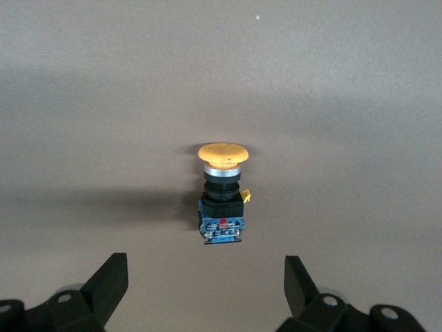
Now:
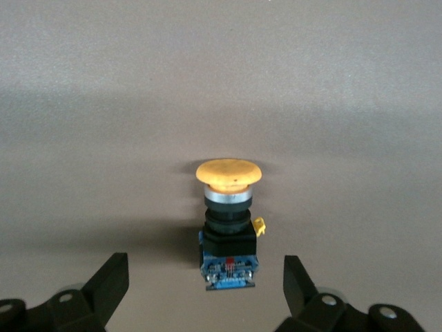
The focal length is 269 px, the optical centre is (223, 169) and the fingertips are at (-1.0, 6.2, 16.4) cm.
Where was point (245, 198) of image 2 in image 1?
[236, 173]
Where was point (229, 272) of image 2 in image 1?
[222, 230]
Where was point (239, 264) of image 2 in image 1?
[230, 224]
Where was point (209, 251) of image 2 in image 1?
[207, 214]
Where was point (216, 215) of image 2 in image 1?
[213, 186]
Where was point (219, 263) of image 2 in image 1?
[215, 223]
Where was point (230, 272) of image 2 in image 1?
[223, 230]
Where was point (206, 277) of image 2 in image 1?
[204, 234]
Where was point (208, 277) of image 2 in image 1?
[205, 234]
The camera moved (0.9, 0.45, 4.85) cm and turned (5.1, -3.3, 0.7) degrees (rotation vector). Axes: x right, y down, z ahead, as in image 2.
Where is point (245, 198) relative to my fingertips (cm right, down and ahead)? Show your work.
Same point in image 1: (236, 173)
Lens distortion: small
Without the rotation = (236, 173) rotated by (-5.1, 3.3, -0.7) degrees = (252, 197)
Disparity in x = 252 − 245 = 7 px, too small to triangulate
Estimated depth ≈ 15.3 cm
Right of the camera = (x − centre x) × depth / focal length = (245 − 223) × 15.3 / 269 = 1.3 cm
Down from the camera = (y − centre y) × depth / focal length = (198 − 169) × 15.3 / 269 = 1.6 cm
From the fingertips = (right, down, depth) − fingertips = (1.3, 1.6, 15.3) − (-1.0, 6.2, 16.4) = (2.3, -4.6, -1.1) cm
Between the fingers? no
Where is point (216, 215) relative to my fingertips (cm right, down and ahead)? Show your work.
Same point in image 1: (213, 186)
Lens distortion: small
Without the rotation = (213, 186) rotated by (-5.1, 3.3, -0.7) degrees = (229, 210)
Disparity in x = 229 − 216 = 13 px
Pixels from centre = 229 − 223 = 6 px
Depth = (focal length × move right − pixels from centre × move ahead) / disparity = (269 × 0.9 − 6 × 4.85) / 13 = (242.1 − 29.1) / 13 = 213 / 13 = 16.4 cm
Right of the camera = (x − centre x) × depth / focal length = (216 − 223) × 16.4 / 269 = -0.4 cm
Down from the camera = (y − centre y) × depth / focal length = (215 − 169) × 16.4 / 269 = 2.8 cm
From the fingertips = (right, down, depth) − fingertips = (-0.4, 2.8, 16.4) − (-1.0, 6.2, 16.4) = (0.6, -3.4, 0.0) cm
Between the fingers? no
